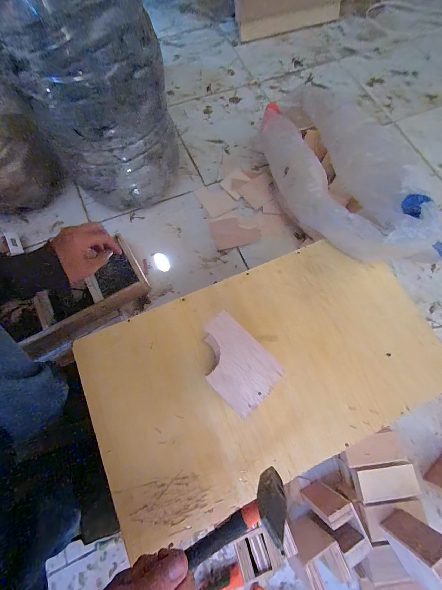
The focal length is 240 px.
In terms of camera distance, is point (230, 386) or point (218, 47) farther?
point (218, 47)

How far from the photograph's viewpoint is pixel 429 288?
0.562 m

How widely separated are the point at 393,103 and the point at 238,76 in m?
0.473

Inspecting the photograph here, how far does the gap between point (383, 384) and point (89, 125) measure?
1.973 feet

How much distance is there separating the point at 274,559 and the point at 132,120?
0.685 meters

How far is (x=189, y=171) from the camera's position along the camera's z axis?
0.635 metres

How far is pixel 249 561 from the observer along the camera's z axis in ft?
1.086

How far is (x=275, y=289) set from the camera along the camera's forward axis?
413 mm

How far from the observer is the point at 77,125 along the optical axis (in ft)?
1.225

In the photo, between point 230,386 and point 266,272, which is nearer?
point 230,386

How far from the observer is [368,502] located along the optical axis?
37.0cm

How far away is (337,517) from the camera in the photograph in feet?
1.146

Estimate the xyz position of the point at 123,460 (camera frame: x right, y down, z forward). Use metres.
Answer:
(-0.132, 0.224, 0.328)

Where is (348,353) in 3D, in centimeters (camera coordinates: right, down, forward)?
(20.2, 9.2, 38.5)

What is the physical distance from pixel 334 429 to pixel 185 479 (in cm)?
21.7

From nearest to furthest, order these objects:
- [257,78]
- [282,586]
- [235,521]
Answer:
[235,521] → [282,586] → [257,78]

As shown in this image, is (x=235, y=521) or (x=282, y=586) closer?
(x=235, y=521)

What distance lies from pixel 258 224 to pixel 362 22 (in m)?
0.907

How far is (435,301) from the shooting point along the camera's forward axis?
55.5 cm

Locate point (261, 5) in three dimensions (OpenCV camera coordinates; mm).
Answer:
(126, -904, 759)

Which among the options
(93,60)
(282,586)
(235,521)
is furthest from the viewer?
(282,586)

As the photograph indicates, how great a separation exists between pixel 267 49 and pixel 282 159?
0.636 metres

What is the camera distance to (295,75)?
2.523ft
